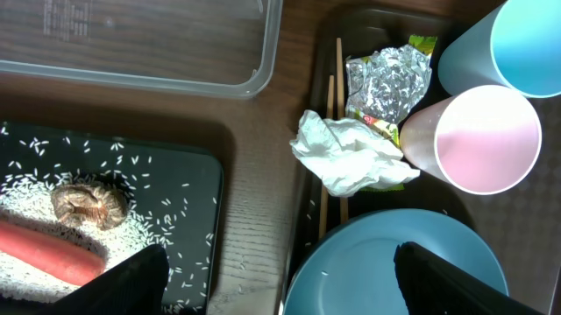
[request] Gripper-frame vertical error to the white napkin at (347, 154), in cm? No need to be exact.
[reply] You'd move 3cm down.
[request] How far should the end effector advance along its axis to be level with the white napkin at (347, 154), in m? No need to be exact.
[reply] 0.15m more.
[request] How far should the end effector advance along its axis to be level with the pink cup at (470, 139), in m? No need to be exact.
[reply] 0.15m more.
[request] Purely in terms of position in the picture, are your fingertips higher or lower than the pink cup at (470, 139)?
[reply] In the picture, the fingertips appear lower than the pink cup at (470, 139).
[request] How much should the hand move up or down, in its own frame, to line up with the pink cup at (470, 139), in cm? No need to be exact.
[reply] Go 2cm down.
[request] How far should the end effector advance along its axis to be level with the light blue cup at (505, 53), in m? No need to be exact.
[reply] 0.20m more.
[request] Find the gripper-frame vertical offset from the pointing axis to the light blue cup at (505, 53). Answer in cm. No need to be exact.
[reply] Shift 5cm up.
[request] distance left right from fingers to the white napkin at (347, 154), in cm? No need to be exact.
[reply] Approximately 6cm to the right.
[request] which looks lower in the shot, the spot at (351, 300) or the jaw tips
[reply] The spot at (351, 300) is lower in the shot.
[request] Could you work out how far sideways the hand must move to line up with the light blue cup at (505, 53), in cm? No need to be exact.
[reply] That's 20cm to the right.
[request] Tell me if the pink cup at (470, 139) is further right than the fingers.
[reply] Yes
